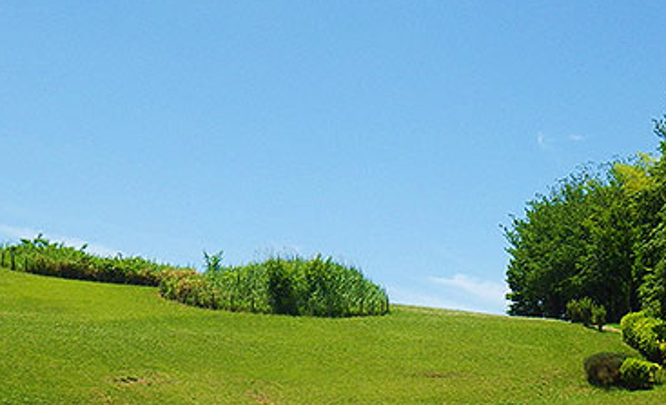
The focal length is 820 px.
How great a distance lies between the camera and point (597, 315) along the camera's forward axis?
49.1 m

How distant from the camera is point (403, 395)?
3294 centimetres

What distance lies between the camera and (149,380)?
33006mm

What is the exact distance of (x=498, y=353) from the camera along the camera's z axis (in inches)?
1583

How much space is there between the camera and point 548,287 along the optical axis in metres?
69.5

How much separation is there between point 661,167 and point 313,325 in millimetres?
19985

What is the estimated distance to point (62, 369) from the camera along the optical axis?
32787 mm

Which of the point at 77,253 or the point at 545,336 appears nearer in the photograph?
the point at 545,336

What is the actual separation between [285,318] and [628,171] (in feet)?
71.6

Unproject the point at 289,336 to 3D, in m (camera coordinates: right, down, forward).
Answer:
(-2.08, 6.79, 41.80)

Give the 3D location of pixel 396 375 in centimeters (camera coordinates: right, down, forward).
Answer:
(284, 770, 3613)

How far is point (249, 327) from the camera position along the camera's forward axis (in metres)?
43.5

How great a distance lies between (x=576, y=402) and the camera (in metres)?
30.8

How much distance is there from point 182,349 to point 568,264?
127 ft

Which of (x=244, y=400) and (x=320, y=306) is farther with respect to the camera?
(x=320, y=306)

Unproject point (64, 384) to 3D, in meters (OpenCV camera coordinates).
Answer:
(-9.38, 6.56, 31.03)

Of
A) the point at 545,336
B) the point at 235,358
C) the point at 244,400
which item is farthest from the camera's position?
the point at 545,336

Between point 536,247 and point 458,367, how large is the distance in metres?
36.9

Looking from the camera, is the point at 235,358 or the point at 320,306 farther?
the point at 320,306

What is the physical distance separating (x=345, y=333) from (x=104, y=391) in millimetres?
15170

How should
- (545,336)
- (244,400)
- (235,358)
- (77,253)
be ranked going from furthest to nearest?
(77,253), (545,336), (235,358), (244,400)

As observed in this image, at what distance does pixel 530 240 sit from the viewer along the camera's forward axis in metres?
75.3

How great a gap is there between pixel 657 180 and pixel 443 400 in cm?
1584
